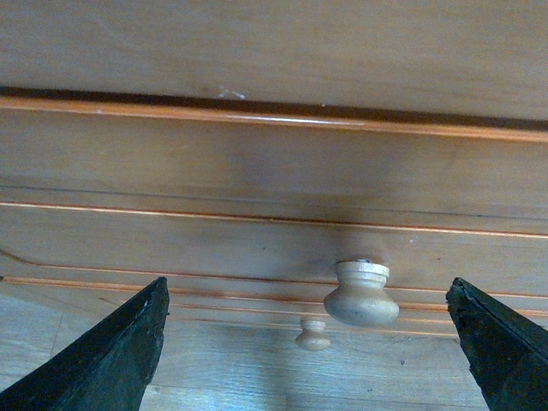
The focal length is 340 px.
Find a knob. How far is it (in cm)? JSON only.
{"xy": [360, 303], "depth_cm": 10.2}
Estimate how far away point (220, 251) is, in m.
0.108
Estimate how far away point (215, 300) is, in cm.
19.5
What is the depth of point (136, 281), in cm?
15.9
